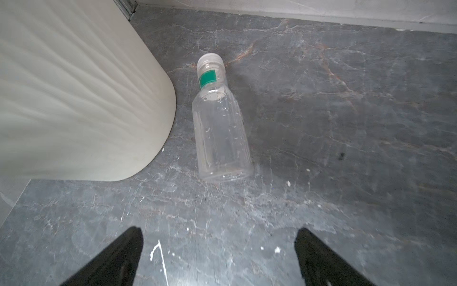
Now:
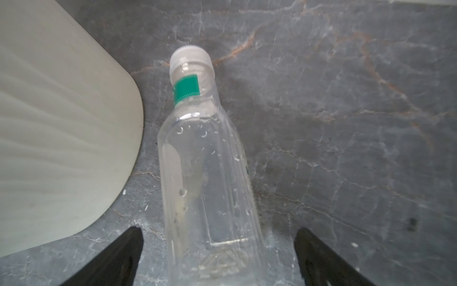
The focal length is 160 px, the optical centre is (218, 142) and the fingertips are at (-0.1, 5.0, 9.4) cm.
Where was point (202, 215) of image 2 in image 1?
[217, 141]
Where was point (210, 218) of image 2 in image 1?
[222, 143]
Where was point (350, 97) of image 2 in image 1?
[311, 84]
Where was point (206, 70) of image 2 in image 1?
[220, 67]
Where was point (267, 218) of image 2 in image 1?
[256, 159]
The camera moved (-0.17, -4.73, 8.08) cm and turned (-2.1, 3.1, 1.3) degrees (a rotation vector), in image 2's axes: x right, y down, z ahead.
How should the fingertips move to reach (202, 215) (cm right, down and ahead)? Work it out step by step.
In image 1: (217, 141)
Lens distortion: small
Without the rotation = (217, 141) rotated by (2.1, -3.1, -1.3) degrees = (208, 135)
Parallax in y = 135 - 215 = -80 px
Pixels from centre = 135 - 142 = -7 px
Depth = (focal length · move down - pixels from centre · move ahead) / parallax = (160 · (-4.73) - (-7) · 8.08) / (-80) = (-756.8 - (-56.56)) / (-80) = -700.24 / (-80) = 8.8 cm
Right of the camera ≈ -0.9 cm
Down from the camera ≈ 3.7 cm
Offset = (right, down, depth) - fingertips = (-0.9, 3.7, 8.8) - (-0.1, 5.0, 9.4) = (-0.8, -1.3, -0.6) cm
Would the fingertips close on that exact spot? maybe
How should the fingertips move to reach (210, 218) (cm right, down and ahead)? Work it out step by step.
In image 1: (222, 143)
Lens distortion: small
Without the rotation = (222, 143) rotated by (2.1, -3.1, -1.3) degrees = (213, 137)
Parallax in y = 137 - 218 = -81 px
Pixels from centre = 137 - 142 = -5 px
Depth = (focal length · move down - pixels from centre · move ahead) / parallax = (160 · (-4.73) - (-5) · 8.08) / (-81) = (-756.8 - (-40.4)) / (-81) = -716.4 / (-81) = 8.8 cm
Right of the camera ≈ -0.5 cm
Down from the camera ≈ 3.9 cm
Offset = (right, down, depth) - fingertips = (-0.5, 3.9, 8.8) - (-0.1, 5.0, 9.4) = (-0.4, -1.1, -0.6) cm
Would the fingertips close on that exact spot? maybe
